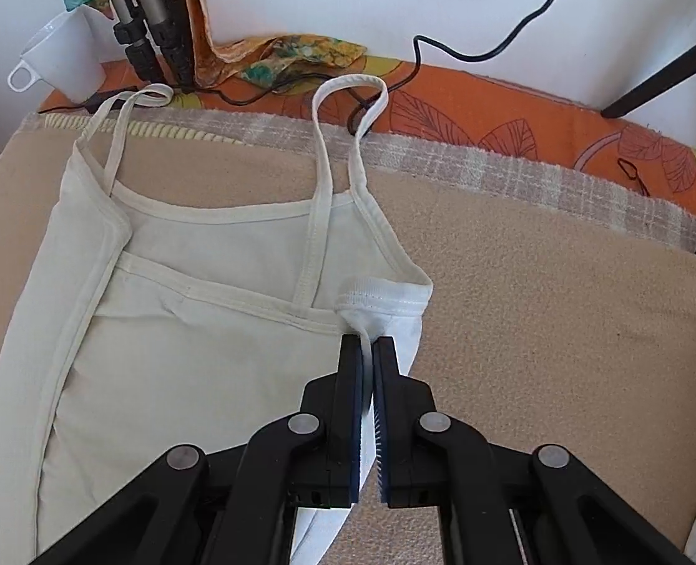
### Relative to the camera, is point (x=347, y=352) farther off than point (x=526, y=353)? Return JSON.
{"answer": false}

### At what distance from the camera does point (x=627, y=113) appear in m? Return JSON.
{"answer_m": 0.205}

### How far off is point (x=148, y=7) from whoever took this picture in m? Return JSON.
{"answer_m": 0.201}

### Give the depth of point (x=644, y=103) relative to the camera. I need it in m. Return JSON.
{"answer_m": 0.198}

### distance camera point (x=406, y=212)
I need it in m. Return JSON.
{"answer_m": 0.201}

### How much distance separates the camera from point (x=259, y=461) in m? Return JSON.
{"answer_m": 0.066}

### Point (x=627, y=113) is how far from point (x=148, y=7) in m? Return JSON.
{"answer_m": 0.364}

